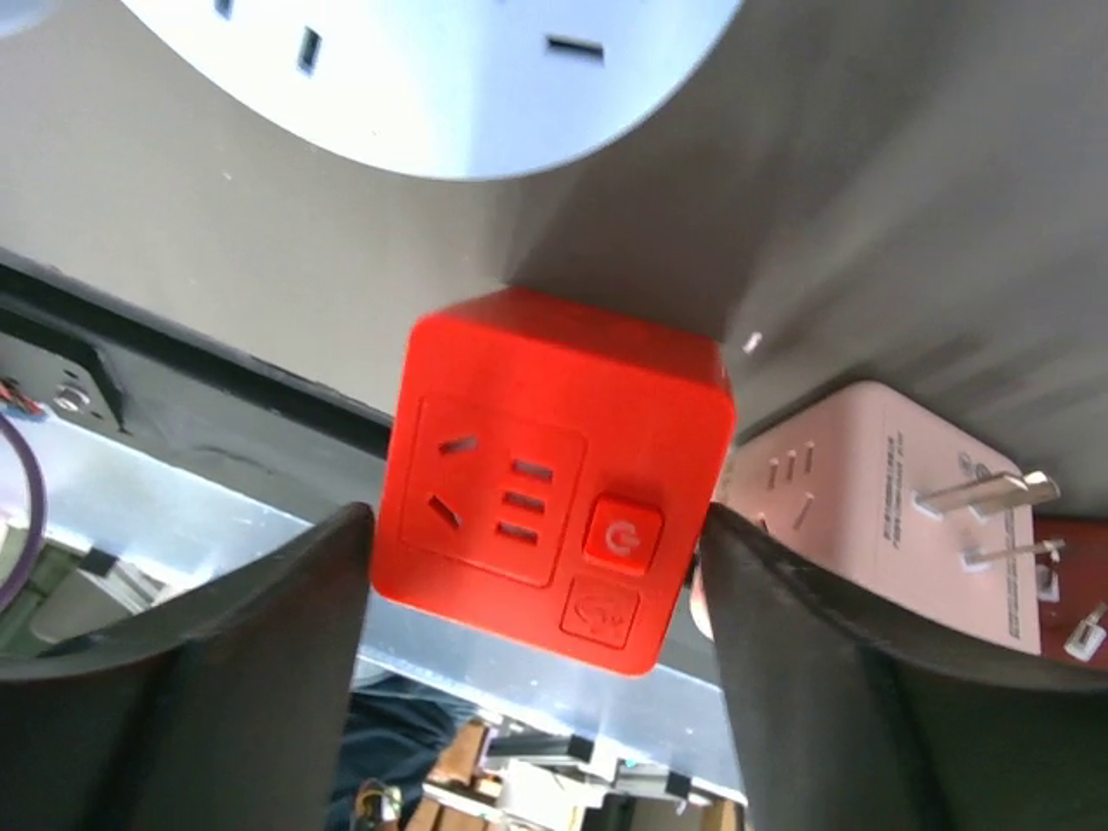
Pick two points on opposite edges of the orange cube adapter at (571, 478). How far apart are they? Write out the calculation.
Physical size ≈ 5.9 cm
Edges: (393, 428), (703, 516)
Size in the image = √((703 − 393)² + (516 − 428)²) = 322 px
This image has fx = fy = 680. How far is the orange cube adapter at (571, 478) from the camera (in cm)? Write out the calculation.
Depth = focal length × physical size ÷ size in the image = 680 × 5.9 ÷ 322 = 12.5 cm
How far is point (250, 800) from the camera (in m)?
0.085
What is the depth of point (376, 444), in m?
0.285
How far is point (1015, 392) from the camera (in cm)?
15.0
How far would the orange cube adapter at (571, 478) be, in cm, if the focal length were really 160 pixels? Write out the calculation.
Depth = focal length × physical size ÷ size in the image = 160 × 5.9 ÷ 322 = 2.9 cm
